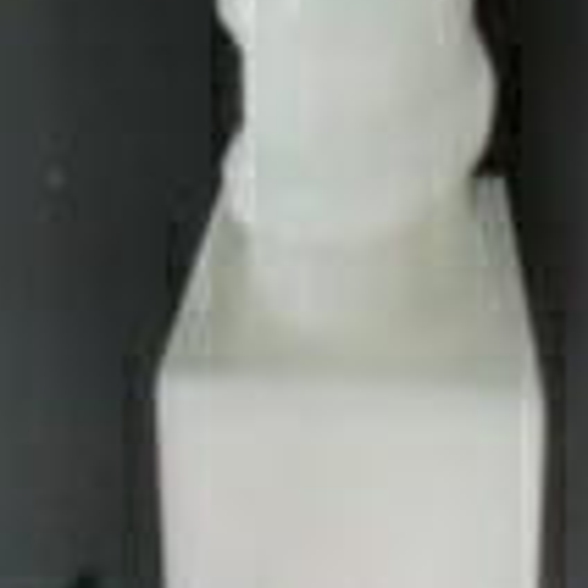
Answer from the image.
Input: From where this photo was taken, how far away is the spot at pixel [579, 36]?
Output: 3.7 inches
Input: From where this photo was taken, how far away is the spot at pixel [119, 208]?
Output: 4.1 inches
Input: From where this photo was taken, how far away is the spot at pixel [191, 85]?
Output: 4.0 inches
